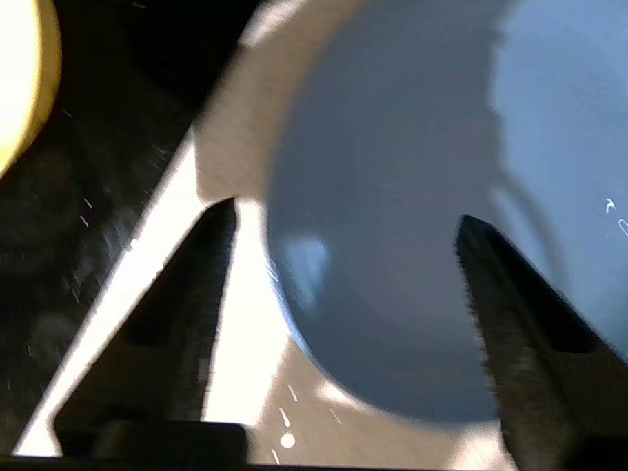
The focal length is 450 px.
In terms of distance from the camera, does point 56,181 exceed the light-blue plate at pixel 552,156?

No

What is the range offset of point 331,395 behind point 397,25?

39 millimetres

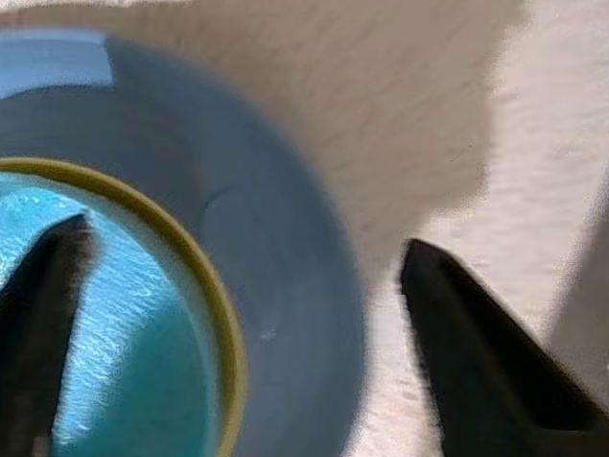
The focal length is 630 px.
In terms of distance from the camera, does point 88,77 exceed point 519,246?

No

